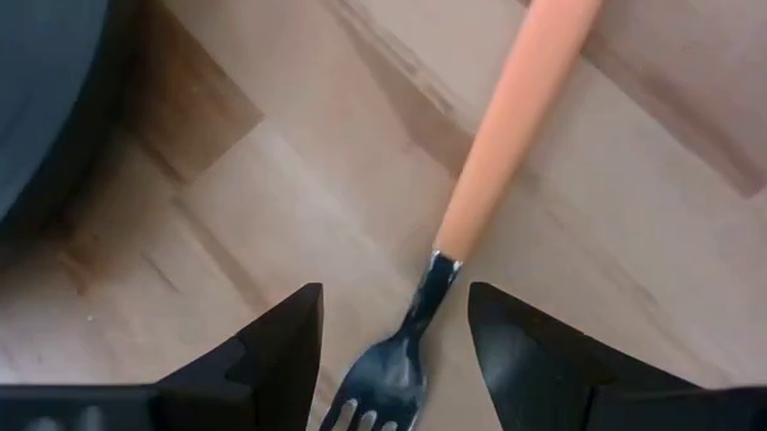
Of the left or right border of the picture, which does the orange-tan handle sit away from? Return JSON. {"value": "left"}
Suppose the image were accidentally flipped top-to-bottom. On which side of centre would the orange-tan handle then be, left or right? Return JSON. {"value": "right"}
